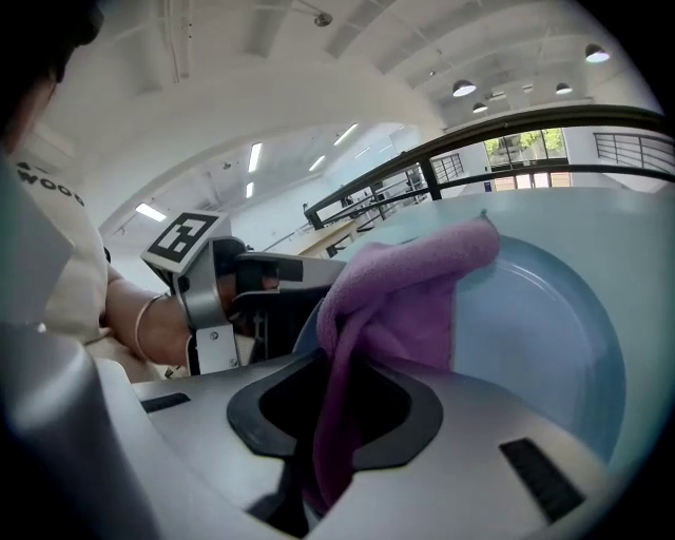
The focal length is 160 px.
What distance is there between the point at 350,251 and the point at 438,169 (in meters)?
5.539

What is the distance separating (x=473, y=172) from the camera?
441.2cm

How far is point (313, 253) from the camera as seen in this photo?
3.429 ft

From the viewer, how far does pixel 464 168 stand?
4.539 meters

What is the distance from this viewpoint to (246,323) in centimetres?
11.8

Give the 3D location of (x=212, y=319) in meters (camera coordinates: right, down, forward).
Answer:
(-0.087, 0.032, 0.090)

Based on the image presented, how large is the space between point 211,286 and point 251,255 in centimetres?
3.6

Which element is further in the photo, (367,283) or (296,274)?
(296,274)

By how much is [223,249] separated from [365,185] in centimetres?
118.4

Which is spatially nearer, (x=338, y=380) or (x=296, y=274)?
(x=338, y=380)

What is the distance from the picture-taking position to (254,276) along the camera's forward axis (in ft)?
0.383

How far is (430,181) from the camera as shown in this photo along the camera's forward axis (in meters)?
0.715

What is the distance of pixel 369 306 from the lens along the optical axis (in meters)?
0.098

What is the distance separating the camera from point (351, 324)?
3.79 inches

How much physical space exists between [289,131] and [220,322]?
2608mm

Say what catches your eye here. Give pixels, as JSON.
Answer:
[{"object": "cloth", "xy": [406, 295]}]

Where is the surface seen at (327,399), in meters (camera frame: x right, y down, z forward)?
(-0.008, 0.087, 0.092)

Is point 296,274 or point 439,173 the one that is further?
point 439,173
